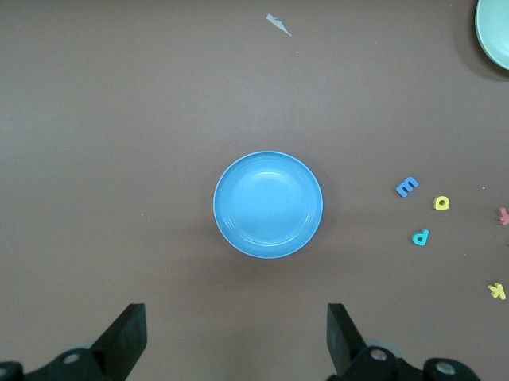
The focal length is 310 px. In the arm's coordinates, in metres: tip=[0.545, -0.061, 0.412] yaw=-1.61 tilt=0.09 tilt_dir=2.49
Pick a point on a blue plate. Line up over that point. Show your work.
Blue plate: at (267, 196)
Going straight down, the gripper lands at: (263, 191)
Gap right in the picture ≈ 0.008 m
Gap up in the picture ≈ -0.009 m
Picture right, in the arm's axes = (cos(yaw), sin(yaw)) = (cos(-1.61), sin(-1.61)) = (-0.039, -0.999)
Picture up, in the arm's axes = (-sin(yaw), cos(yaw)) = (0.999, -0.039)
Move = gap right × picture right + gap up × picture up = 0.008 × (-0.039, -0.999) + (-0.009) × (0.999, -0.039) = (-0.009, -0.008) m
Target = tip + move = (0.545, -0.061) + (-0.009, -0.008) = (0.536, -0.069) m
Distance to move = √((-0.009)² + (-0.008)²) = 0.012 m
Lined up already (within 0.02 m)? 0.012 < 0.02, so yes
